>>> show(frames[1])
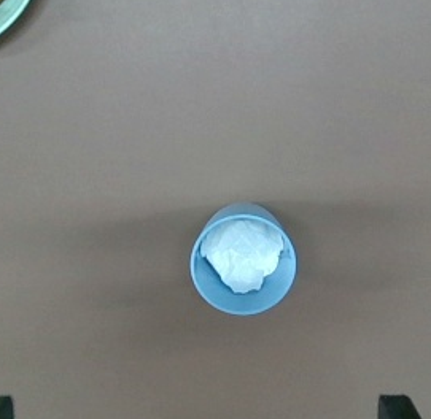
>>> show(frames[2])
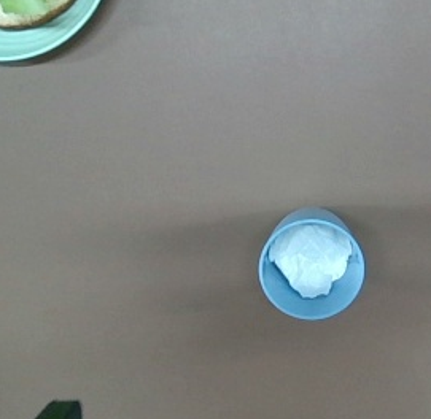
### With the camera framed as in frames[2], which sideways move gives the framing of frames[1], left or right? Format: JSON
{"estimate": "right"}

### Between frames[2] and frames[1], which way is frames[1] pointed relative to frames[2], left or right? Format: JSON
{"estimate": "right"}

